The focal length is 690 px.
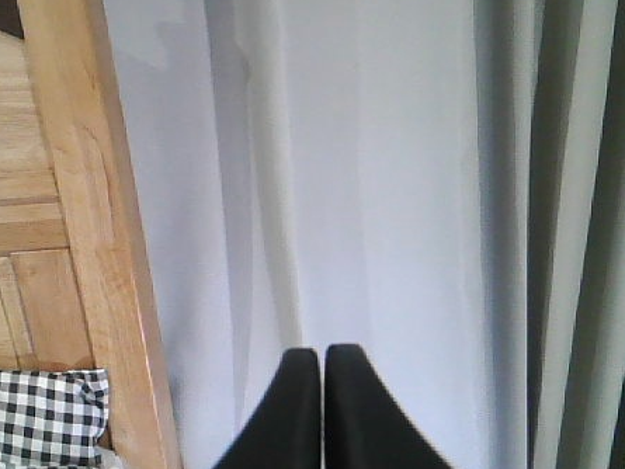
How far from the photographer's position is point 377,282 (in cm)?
84.5

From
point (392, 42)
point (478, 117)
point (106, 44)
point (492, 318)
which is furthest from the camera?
point (492, 318)

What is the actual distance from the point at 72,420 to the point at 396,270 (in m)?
0.399

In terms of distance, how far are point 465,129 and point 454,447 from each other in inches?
15.74

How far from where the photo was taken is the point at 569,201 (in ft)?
2.943

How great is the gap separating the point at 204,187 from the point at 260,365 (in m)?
0.232

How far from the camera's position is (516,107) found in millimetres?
844

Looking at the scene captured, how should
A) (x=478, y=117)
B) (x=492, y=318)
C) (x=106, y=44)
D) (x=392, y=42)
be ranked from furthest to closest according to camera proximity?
(x=492, y=318), (x=478, y=117), (x=392, y=42), (x=106, y=44)

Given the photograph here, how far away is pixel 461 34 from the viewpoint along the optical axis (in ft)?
2.467

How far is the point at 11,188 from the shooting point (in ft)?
2.291

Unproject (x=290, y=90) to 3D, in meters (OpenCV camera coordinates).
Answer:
(-0.023, -0.152, 0.730)

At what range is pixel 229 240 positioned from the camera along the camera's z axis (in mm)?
851

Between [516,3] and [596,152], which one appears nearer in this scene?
[516,3]

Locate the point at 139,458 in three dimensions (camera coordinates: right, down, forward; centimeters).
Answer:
(-20.0, 26.0, 82.2)

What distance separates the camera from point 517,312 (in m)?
0.948

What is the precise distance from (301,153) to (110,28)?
25.1 cm

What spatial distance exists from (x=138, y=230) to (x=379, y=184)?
0.279 meters

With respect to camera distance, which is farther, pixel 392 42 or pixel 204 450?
pixel 204 450

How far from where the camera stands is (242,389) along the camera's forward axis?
89.1 cm

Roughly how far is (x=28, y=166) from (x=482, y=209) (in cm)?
50.8

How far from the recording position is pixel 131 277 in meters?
0.726

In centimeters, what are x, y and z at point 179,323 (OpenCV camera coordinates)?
(-16.4, 11.0, 86.7)

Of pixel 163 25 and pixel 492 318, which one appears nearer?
pixel 163 25
